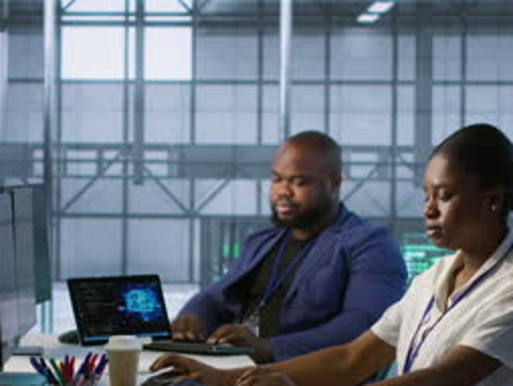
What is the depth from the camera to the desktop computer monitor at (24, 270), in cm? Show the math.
Edge pixels: (20, 186), (28, 332)
Real size across the view ≈ 32.8 cm
Apparent size = √((28 - 20)² + (332 - 186)²) = 146 px
Focal length ≈ 1190 px
Distance = focal length × real size / apparent size = 1190 × 32.8 / 146 = 267.3 cm
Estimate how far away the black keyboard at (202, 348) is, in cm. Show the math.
Edge pixels: (144, 345), (248, 352)
Real size across the view ≈ 31.5 cm
Apparent size = √((248 - 144)² + (352 - 345)²) = 104 px
Distance = focal length × real size / apparent size = 1190 × 31.5 / 104 = 360.4 cm
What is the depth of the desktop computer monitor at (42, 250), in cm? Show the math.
Edge pixels: (39, 183), (44, 302)
Real size across the view ≈ 40.4 cm
Apparent size = √((44 - 39)² + (302 - 183)²) = 119 px
Distance = focal length × real size / apparent size = 1190 × 40.4 / 119 = 404.0 cm
